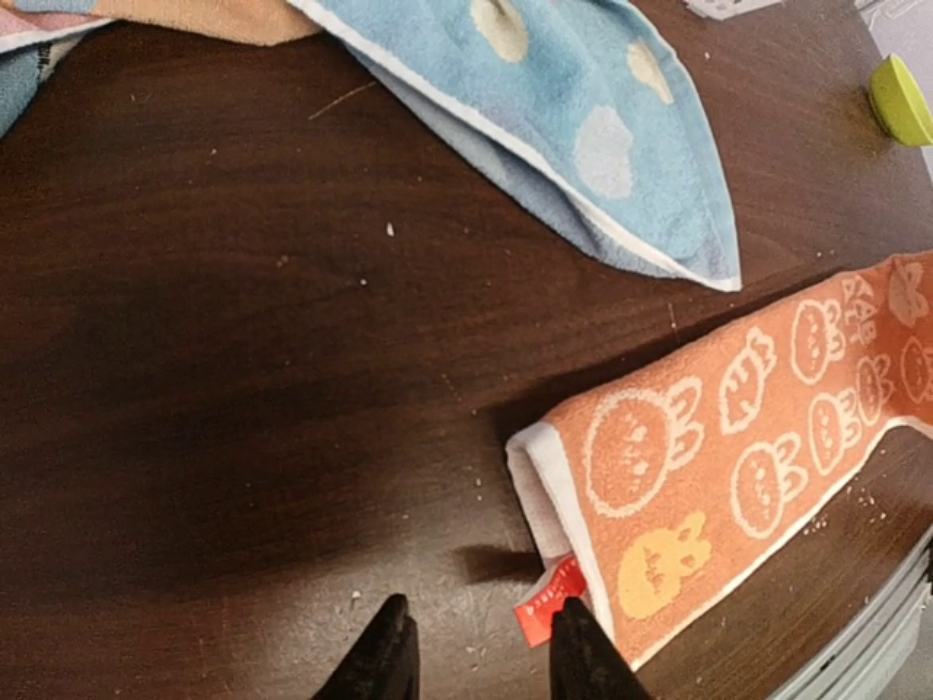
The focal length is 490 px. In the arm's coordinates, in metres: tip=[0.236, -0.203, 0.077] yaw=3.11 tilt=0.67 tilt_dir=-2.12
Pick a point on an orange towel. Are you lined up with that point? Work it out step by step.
Orange towel: pixel (675, 474)
Where the gripper would land if it went straight down: (408, 548)
Offset right in the image ≈ 0.110 m
Offset up in the image ≈ 0.021 m
Image right, in the arm's axes = (cos(yaw), sin(yaw)) = (cos(3.11), sin(3.11)) = (-1.000, 0.032)
Image up, in the arm's axes = (-sin(yaw), cos(yaw)) = (-0.032, -1.000)
Move = offset right · image right + offset up · image up = 0.110 · (-1.000, 0.032) + 0.021 · (-0.032, -1.000) = (-0.111, -0.017) m
Target = tip + move = (0.236, -0.203) + (-0.111, -0.017) = (0.125, -0.220) m
Length of the move = √((-0.111)² + (-0.017)²) = 0.112 m
Lined up (within 0.02 m)? 0.112 ≥ 0.02, so no
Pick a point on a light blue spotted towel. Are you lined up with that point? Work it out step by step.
Light blue spotted towel: pixel (564, 98)
Where the gripper would land if it went straight down: (408, 548)
Offset right in the image ≈ 0.050 m
Offset up in the image ≈ 0.169 m
Image right, in the arm's axes = (cos(yaw), sin(yaw)) = (cos(3.11), sin(3.11)) = (-1.000, 0.032)
Image up, in the arm's axes = (-sin(yaw), cos(yaw)) = (-0.032, -1.000)
Move = offset right · image right + offset up · image up = 0.050 · (-1.000, 0.032) + 0.169 · (-0.032, -1.000) = (-0.055, -0.167) m
Target = tip + move = (0.236, -0.203) + (-0.055, -0.167) = (0.181, -0.370) m
Length of the move = √((-0.055)² + (-0.167)²) = 0.176 m
Lined up (within 0.02 m)? 0.176 ≥ 0.02, so no
